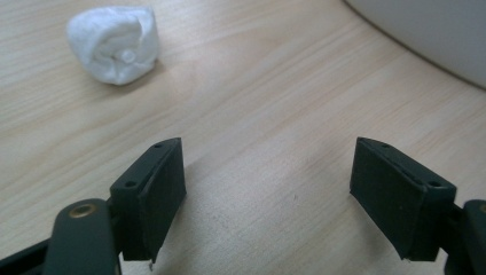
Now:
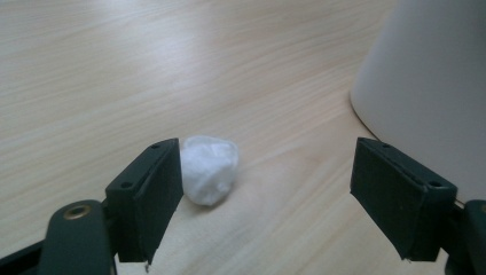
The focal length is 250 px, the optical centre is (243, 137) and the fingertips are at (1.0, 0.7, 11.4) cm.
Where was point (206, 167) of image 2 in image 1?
[97, 22]
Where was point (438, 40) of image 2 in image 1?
out of view
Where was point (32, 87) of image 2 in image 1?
out of view
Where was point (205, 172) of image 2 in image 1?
[94, 28]
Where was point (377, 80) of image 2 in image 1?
out of view
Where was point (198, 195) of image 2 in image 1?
[92, 64]
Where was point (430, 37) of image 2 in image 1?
out of view
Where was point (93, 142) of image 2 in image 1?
out of view
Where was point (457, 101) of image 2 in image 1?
out of view
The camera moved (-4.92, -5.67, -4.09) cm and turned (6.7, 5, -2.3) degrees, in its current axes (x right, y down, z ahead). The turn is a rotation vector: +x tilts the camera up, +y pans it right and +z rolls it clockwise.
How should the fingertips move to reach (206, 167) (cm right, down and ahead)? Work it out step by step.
In image 1: (97, 22)
Lens distortion: small
With the camera's turn undone = (97, 22) rotated by (-6.7, -5, 2.3) degrees = (78, 44)
Parallax in x = 78 - 206 = -128 px
Pixels from centre = 78 - 243 = -165 px
Depth = (focal length * move right - pixels from centre * move ahead) / parallax = (250 * (-4.92) - (-165) * (-4.09)) / (-128) = (-1230 - 674.85) / (-128) = -1904.85 / (-128) = 14.9 cm
Right of the camera = (x - centre x) * depth / focal length = (206 - 243) * 14.9 / 250 = -2.2 cm
Down from the camera = (y - centre y) * depth / focal length = (167 - 137) * 14.9 / 250 = 1.8 cm
Offset = (right, down, depth) - fingertips = (-2.2, 1.8, 14.9) - (1.0, 0.7, 11.4) = (-3.2, 1.1, 3.5) cm
Between the fingers? no
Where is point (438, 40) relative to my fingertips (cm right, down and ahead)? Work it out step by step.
In image 1: out of view, so can't triangulate
Estimated depth: about 15.8 cm
Right of the camera: about 12.5 cm
Down from the camera: about -6.2 cm
Offset = (right, down, depth) - fingertips = (12.5, -6.2, 15.8) - (1.0, 0.7, 11.4) = (11.5, -6.9, 4.4) cm
Between the fingers? no
